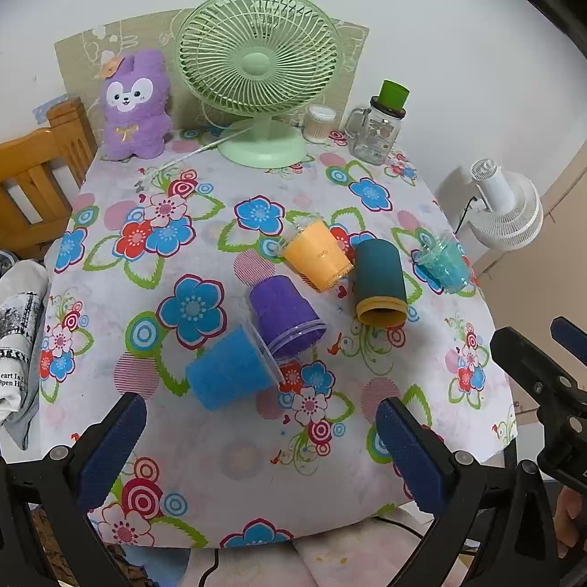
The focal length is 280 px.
Q: Keeping the purple plush rabbit visible while masking the orange cup located at [310, 249], from which side of the image should a card slide in: left or right?
A: Right.
Q: Which direction, right or left as seen by the camera, moves the purple cup located at [287, 323] horizontally farther from the purple plush rabbit?
A: Right.
Q: Someone behind the camera has a finger on the green lid. Should I tell them to slide it left or right to reach the purple cup located at [287, 323]?
A: Left.
